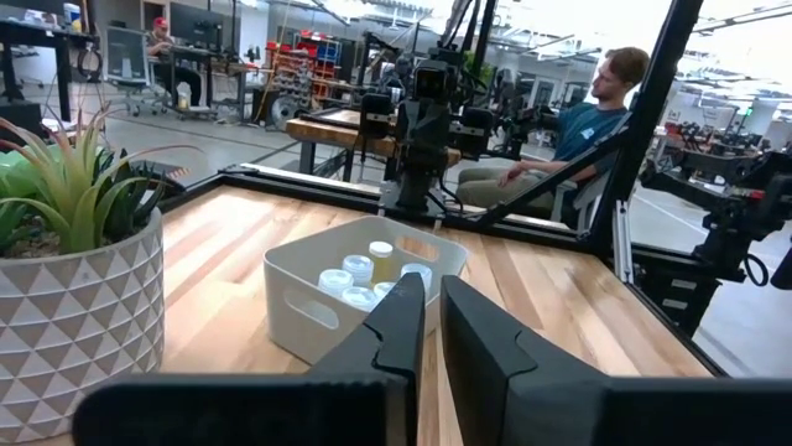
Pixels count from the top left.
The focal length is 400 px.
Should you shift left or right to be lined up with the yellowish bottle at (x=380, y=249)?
Left.

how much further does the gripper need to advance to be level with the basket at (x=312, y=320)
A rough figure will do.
18 centimetres.

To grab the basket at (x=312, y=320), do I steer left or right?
Left.

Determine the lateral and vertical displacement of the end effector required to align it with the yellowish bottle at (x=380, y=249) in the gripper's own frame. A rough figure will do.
3 centimetres to the left and 12 centimetres down.

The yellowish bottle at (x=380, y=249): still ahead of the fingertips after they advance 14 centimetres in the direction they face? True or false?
True.

